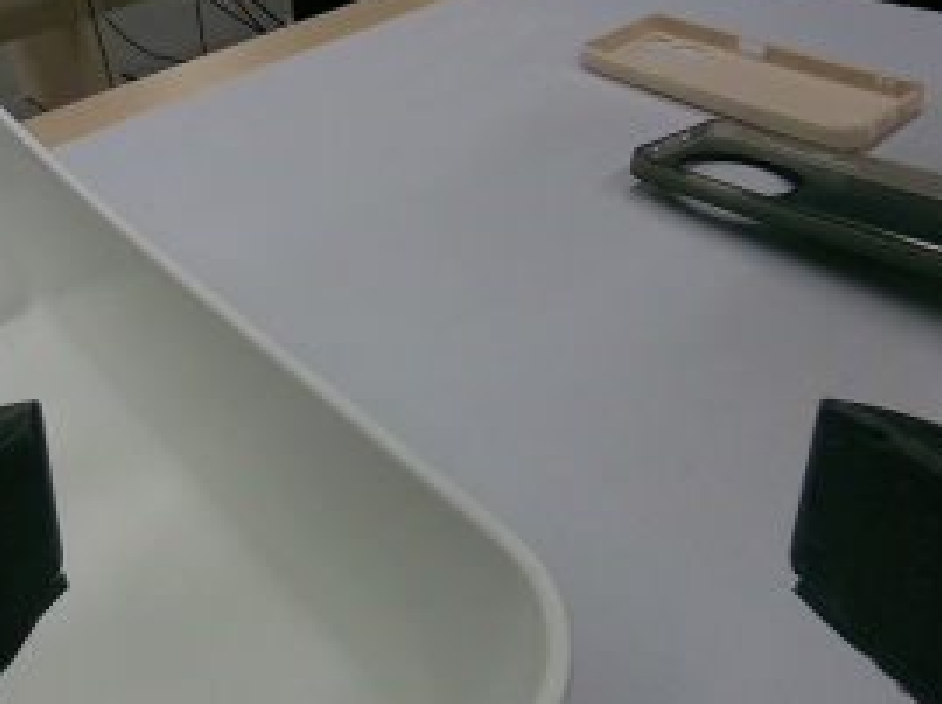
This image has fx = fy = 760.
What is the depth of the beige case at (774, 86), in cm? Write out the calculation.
Physical size ~ 17.3 cm
Edges: (592, 38), (903, 121)
Size in the image = sqrt((903 - 592)**2 + (121 - 38)**2) = 322 px
Distance from the camera = focal length * physical size / size in the image = 760 * 17.3 / 322 = 40.8 cm
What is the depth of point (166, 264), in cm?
16.6
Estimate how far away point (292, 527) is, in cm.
18.6
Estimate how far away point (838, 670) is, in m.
0.189
